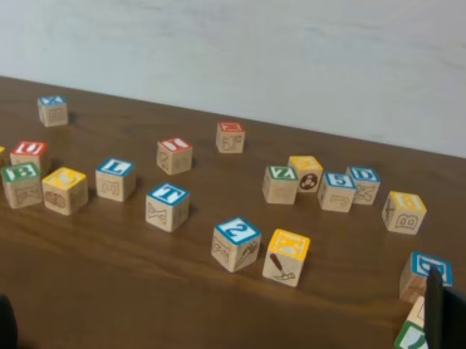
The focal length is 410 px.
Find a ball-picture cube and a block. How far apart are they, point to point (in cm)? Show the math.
Ball-picture cube: at (116, 176), depth ~ 39.3 cm
Block: at (236, 235), depth ~ 33.7 cm
Gap in the image plane ~ 12.4 cm
Depth gap = 39.3 - 33.7 = 5.6 cm
Distance = sqrt(gap in the image plane**2 + depth gap**2) = sqrt(12.4**2 + 5.6**2) = 13.6 cm
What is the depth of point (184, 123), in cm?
58.3
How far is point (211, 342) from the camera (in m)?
0.283
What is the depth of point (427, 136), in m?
0.578
